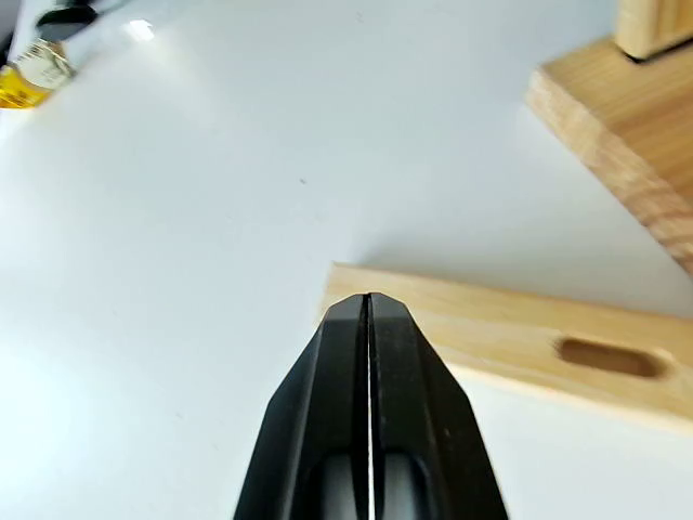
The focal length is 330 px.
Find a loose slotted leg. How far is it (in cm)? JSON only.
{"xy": [519, 341], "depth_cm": 11.2}
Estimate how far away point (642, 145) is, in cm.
12.7
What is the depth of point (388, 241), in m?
0.161
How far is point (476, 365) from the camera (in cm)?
11.2
